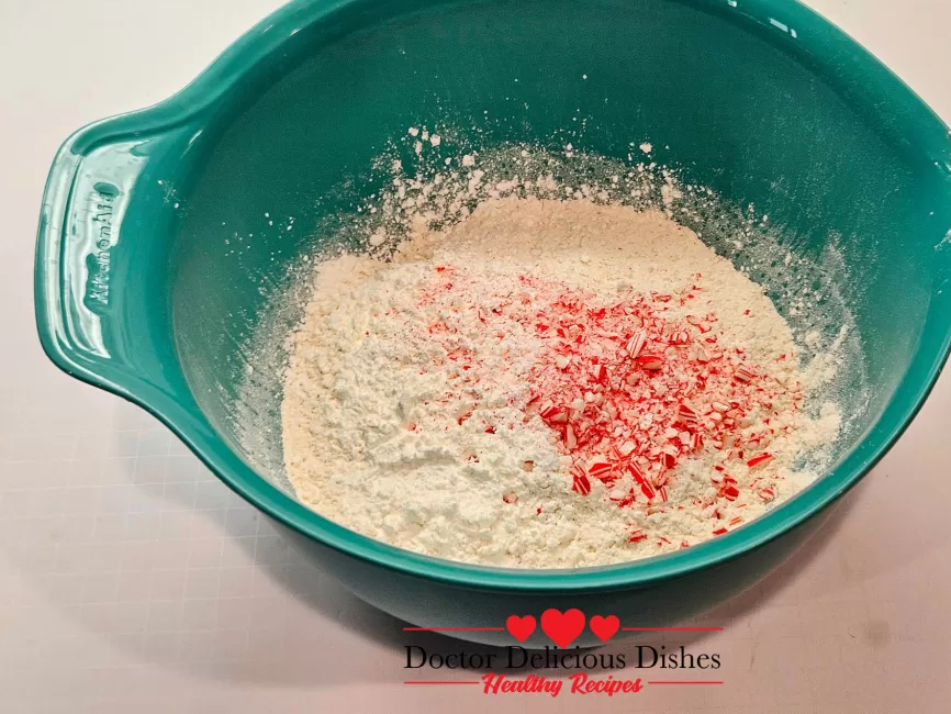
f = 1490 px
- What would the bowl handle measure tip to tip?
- 8.2 centimeters
